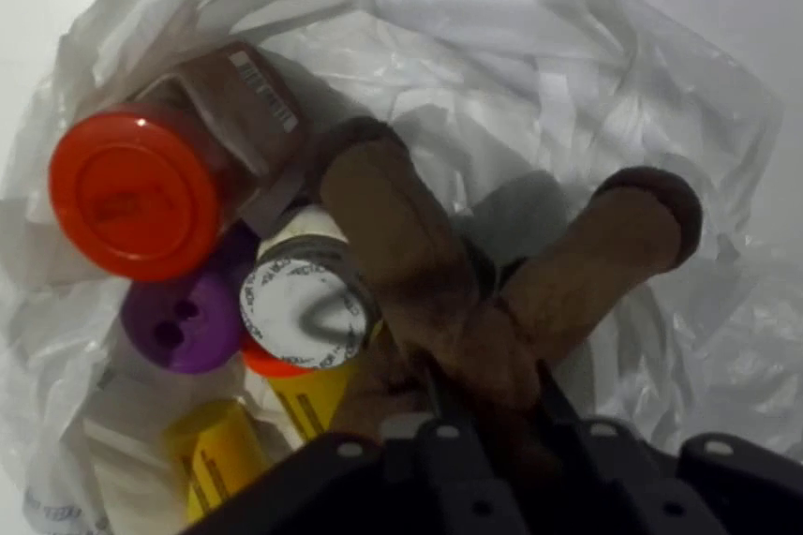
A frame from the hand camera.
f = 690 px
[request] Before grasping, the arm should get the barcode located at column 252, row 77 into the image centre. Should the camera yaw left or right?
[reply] Left.
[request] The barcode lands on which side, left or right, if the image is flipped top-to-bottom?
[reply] Left.
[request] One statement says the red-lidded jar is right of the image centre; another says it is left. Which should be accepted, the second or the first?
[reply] The second.
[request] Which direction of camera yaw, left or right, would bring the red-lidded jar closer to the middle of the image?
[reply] Left.
